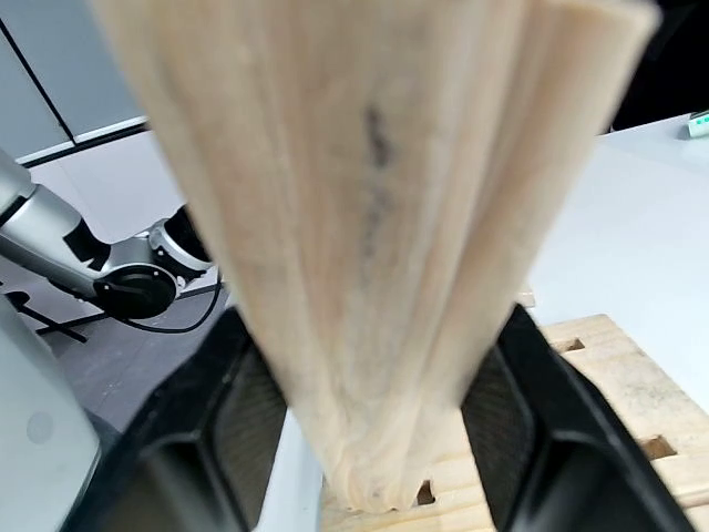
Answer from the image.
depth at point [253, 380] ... 6cm
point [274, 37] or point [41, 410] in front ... point [274, 37]
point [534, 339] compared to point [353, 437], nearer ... point [534, 339]
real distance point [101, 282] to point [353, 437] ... 39cm
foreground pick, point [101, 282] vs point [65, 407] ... point [65, 407]
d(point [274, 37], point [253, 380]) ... 5cm
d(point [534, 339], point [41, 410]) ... 34cm
